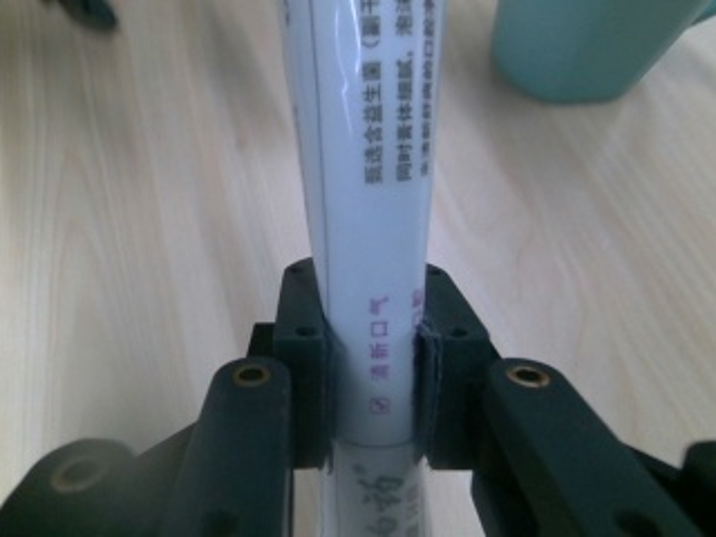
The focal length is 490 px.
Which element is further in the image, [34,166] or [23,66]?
[23,66]

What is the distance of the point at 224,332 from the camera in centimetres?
18.5

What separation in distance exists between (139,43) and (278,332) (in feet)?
0.794

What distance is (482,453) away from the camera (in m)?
0.076

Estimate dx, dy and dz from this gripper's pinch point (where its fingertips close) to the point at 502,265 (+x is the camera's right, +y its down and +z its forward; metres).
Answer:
(0.057, -0.008, 0.086)

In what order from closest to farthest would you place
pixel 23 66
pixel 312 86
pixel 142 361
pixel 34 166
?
1. pixel 312 86
2. pixel 142 361
3. pixel 34 166
4. pixel 23 66

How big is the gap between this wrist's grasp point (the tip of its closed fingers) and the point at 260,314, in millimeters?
86

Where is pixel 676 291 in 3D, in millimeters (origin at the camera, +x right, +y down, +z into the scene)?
(121, 9, 194)

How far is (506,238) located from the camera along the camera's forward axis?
8.01 inches

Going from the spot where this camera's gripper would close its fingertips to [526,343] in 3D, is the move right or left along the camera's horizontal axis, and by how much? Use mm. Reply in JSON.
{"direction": "right", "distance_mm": 62}

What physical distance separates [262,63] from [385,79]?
204mm

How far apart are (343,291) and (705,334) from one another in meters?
0.171

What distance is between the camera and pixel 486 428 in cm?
7.5

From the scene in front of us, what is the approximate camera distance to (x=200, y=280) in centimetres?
19.4

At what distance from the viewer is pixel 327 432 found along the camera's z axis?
0.279 ft

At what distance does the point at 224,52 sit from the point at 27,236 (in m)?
0.133

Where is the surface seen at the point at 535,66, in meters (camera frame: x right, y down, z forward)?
(0.078, -0.089, 0.219)

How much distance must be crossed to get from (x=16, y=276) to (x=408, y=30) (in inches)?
7.90

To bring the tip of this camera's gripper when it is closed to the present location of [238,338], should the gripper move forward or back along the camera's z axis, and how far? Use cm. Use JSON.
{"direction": "forward", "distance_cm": 7.1}

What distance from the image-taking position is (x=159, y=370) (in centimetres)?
17.7

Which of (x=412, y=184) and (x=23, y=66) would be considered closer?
(x=412, y=184)

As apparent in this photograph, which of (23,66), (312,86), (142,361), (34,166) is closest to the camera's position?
(312,86)

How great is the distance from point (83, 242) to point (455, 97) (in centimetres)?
18.1

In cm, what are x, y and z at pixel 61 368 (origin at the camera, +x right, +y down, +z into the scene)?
(-11.3, 3.8, 17.6)

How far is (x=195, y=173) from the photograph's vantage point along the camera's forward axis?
21.7 centimetres

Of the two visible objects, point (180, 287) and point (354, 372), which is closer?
point (354, 372)

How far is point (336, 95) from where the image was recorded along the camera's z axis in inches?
2.62
